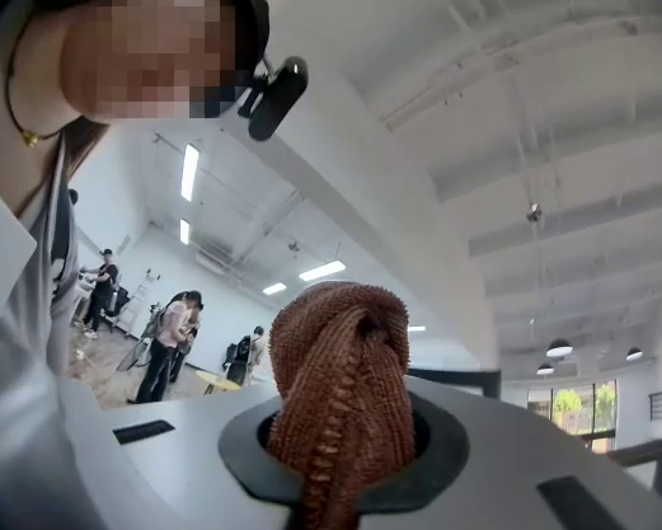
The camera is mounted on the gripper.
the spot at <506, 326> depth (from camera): 436.8 centimeters
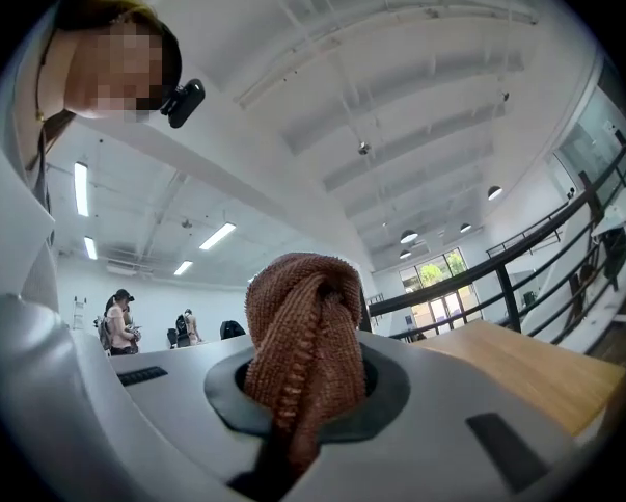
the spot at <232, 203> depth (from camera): 347.7 centimeters
